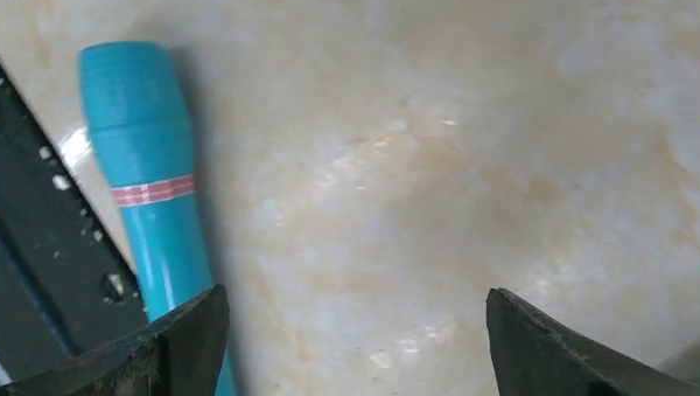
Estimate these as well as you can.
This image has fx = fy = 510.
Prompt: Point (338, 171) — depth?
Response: about 242 millimetres

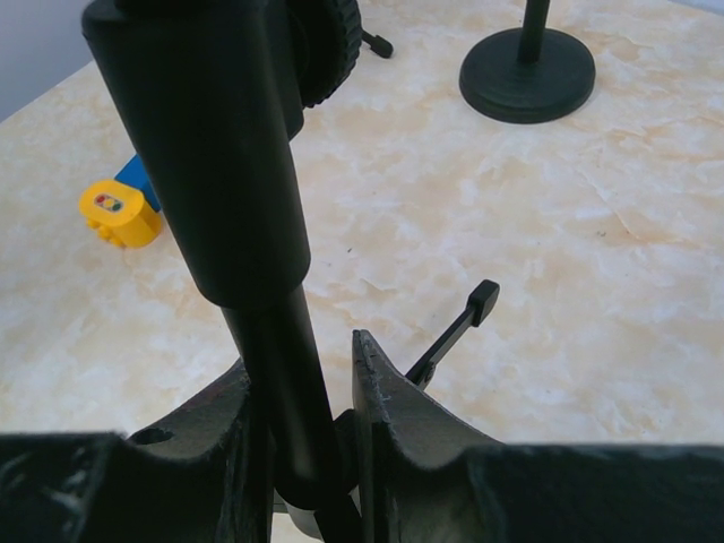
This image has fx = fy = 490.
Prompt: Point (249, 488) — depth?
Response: about 75 millimetres

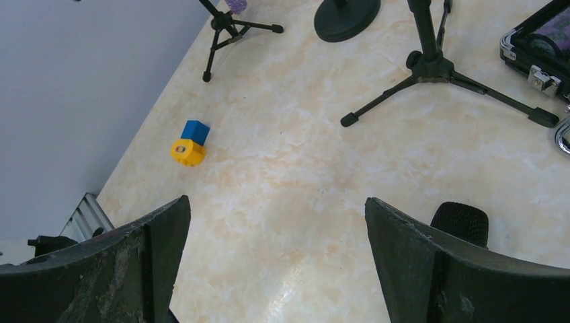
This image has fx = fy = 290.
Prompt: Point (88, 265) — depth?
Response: about 70 millimetres

